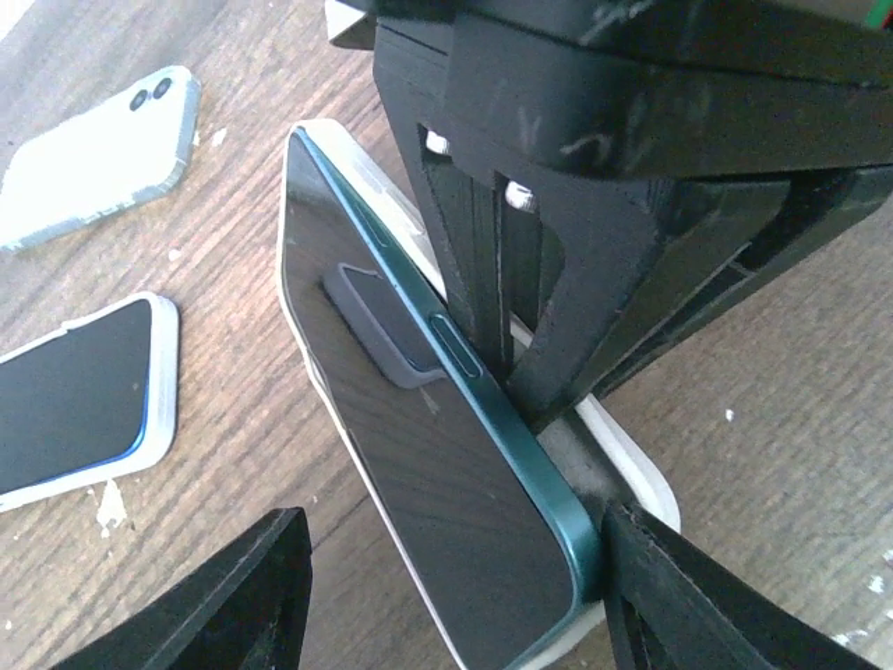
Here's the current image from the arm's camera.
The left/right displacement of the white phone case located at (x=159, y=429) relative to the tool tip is 11 cm left.
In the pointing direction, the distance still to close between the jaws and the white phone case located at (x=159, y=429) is 10 cm.
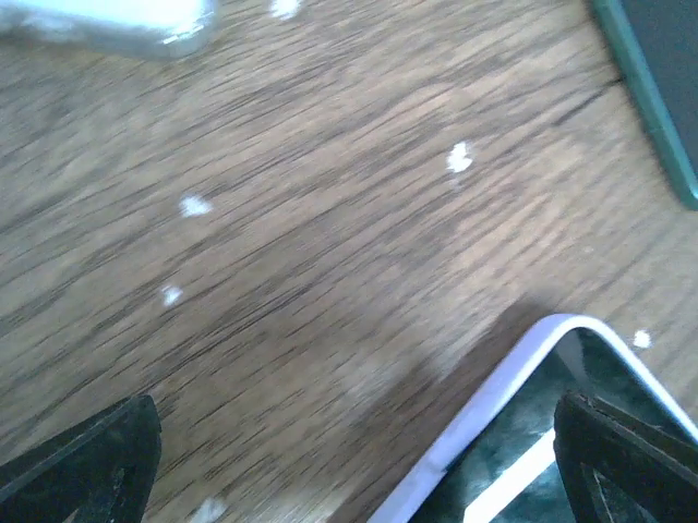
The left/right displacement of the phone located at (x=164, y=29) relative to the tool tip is 5 cm left.
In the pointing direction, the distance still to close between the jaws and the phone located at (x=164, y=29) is 5 cm.
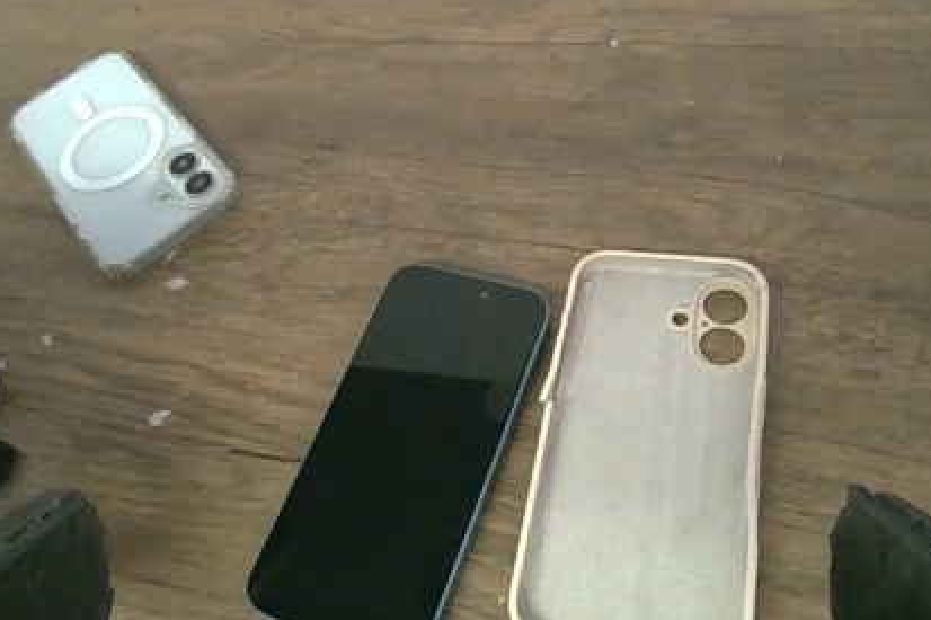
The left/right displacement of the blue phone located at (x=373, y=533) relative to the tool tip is 3 cm left.
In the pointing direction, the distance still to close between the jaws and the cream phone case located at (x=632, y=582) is 14 cm.
